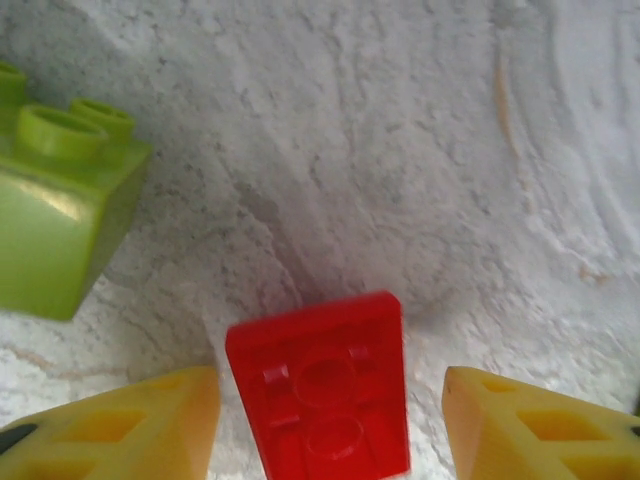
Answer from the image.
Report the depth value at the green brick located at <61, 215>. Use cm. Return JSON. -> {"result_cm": 4.4}
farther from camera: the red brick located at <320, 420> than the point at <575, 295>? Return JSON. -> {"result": false}
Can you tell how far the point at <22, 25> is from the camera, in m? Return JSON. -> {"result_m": 0.062}
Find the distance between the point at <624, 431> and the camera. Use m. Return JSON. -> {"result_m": 0.061}
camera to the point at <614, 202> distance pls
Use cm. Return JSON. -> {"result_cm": 10.1}
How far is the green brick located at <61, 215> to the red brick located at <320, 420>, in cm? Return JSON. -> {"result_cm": 5.7}
